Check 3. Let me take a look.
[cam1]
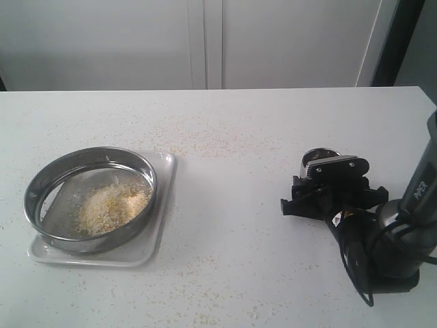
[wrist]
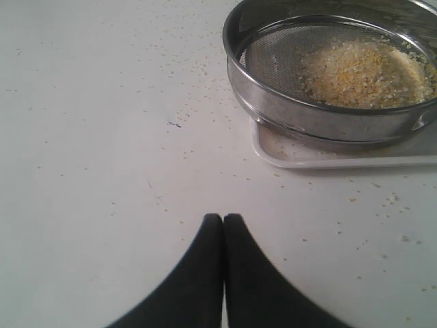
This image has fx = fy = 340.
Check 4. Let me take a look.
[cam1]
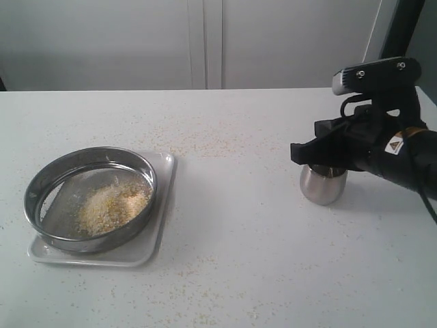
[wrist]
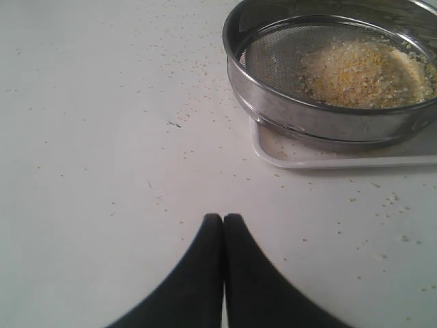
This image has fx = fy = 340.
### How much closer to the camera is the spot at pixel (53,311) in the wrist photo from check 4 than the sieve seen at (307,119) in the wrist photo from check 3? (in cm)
3.6

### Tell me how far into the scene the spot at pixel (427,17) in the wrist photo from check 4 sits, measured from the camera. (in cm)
32.3

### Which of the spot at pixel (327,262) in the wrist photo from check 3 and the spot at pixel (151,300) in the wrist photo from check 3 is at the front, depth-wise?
spot at pixel (151,300) in the wrist photo from check 3

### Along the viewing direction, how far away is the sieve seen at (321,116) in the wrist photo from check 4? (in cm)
24.0

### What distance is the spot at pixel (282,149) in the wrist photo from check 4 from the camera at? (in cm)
28.6

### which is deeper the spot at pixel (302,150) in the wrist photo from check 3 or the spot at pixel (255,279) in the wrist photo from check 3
spot at pixel (302,150) in the wrist photo from check 3

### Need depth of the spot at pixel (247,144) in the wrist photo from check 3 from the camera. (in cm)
29.5

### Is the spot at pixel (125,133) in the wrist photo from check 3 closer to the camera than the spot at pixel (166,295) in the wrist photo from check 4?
no

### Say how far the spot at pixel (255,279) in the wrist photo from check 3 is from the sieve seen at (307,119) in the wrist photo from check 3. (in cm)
18.9

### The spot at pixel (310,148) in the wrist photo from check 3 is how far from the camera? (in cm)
28.4

